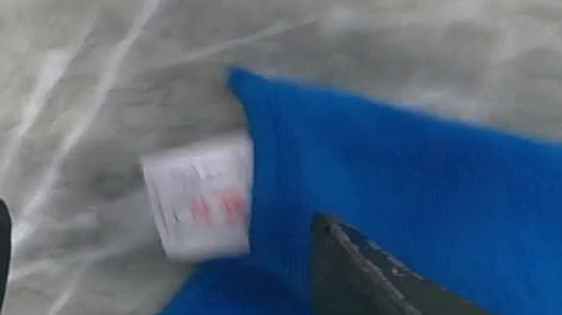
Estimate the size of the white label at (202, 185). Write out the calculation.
Physical span ≈ 3.2 cm
Edges: (194, 144), (217, 256)
Span in the image = √((217 - 194)² + (256 - 144)²) = 114 px
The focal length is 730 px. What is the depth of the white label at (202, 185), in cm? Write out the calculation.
Depth = focal length × physical span / span in the image = 730 × 3.2 / 114 = 20.5 cm
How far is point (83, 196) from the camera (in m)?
0.189
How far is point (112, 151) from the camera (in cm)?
18.6
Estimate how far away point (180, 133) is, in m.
0.187
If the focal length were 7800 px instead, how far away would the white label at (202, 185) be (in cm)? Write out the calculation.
Depth = focal length × physical span / span in the image = 7800 × 3.2 / 114 = 218.9 cm
